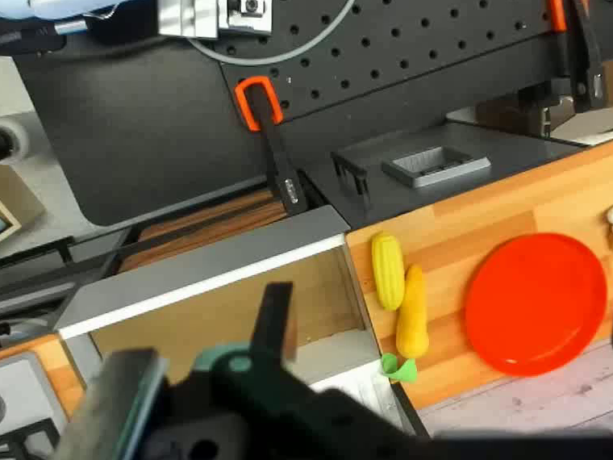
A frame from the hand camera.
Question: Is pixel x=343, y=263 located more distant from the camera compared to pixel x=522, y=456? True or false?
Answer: True.

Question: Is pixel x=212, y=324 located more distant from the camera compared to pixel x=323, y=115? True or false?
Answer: True.

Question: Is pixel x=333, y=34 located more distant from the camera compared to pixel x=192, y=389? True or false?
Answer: True.

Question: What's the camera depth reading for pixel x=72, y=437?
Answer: ~96mm.

